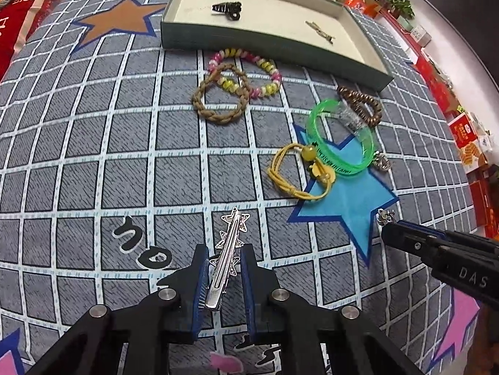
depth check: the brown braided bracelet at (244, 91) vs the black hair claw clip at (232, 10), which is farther The more distant is the black hair claw clip.
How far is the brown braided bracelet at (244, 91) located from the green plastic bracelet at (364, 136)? Best guess: 0.135 m.
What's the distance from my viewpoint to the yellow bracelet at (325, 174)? Maybe 0.178 m.
